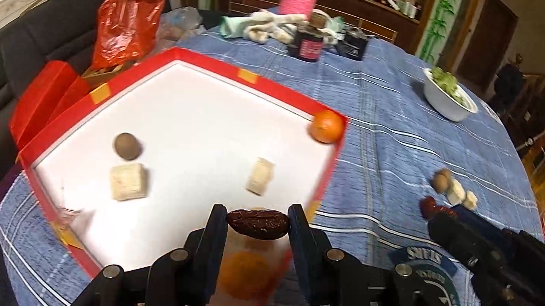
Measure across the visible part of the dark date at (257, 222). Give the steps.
Actual size ≈ 1.6 cm
Edges: (257, 209), (257, 239)
Size in pixels = 239 - 209 = 30 px
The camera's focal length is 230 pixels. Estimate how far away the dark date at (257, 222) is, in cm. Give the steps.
Depth = focal length * actual size / size in pixels = 230 * 1.6 / 30 = 12.3 cm
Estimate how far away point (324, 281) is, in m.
0.069
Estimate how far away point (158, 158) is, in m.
0.202
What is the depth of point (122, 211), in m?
0.161
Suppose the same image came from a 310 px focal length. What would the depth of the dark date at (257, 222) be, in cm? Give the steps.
Depth = focal length * actual size / size in pixels = 310 * 1.6 / 30 = 16.5 cm
